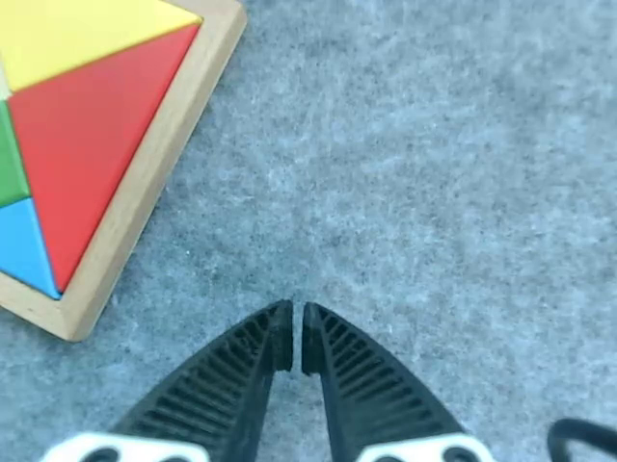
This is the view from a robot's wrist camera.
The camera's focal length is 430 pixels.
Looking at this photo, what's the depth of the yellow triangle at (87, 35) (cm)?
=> 14.4
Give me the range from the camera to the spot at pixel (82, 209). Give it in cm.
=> 13.7
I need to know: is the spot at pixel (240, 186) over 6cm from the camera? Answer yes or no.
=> yes
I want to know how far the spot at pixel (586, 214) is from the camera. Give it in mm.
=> 136
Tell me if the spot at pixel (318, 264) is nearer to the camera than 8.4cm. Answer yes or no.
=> no
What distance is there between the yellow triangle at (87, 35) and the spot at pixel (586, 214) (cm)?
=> 17.1
